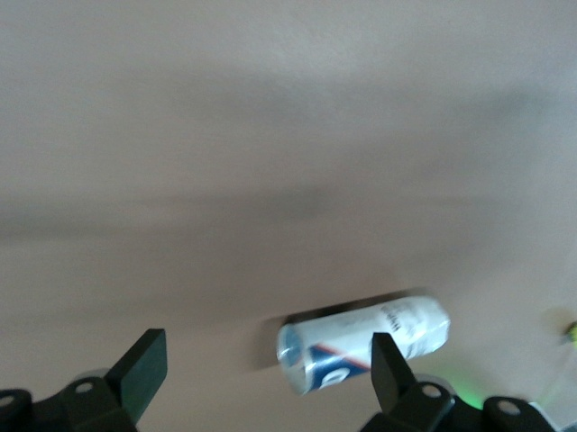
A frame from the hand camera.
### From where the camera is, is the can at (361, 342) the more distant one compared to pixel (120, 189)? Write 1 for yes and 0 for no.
1

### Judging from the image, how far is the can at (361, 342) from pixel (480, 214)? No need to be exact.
I'd say 26cm.

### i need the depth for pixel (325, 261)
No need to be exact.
About 40cm from the camera.

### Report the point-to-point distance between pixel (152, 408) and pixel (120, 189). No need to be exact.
They're about 25cm apart.

